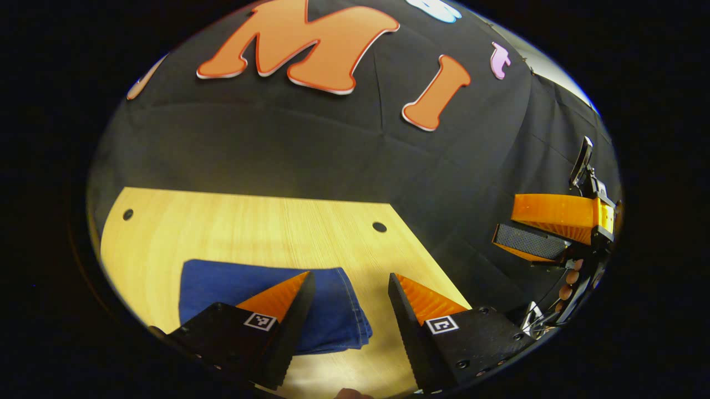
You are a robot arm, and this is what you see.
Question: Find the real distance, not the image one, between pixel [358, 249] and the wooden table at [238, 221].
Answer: 14.9 inches.

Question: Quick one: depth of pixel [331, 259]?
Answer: 18.3 inches.

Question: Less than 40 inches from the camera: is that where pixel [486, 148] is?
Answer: Yep.

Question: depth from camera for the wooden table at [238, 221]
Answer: 17.5 inches.

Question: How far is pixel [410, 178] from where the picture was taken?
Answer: 24.2 inches.

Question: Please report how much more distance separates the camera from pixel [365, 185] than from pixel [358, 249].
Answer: 4.8 inches.

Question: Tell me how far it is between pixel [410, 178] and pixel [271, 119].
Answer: 19.7 inches.

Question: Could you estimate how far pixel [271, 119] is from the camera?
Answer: 14.4 inches.

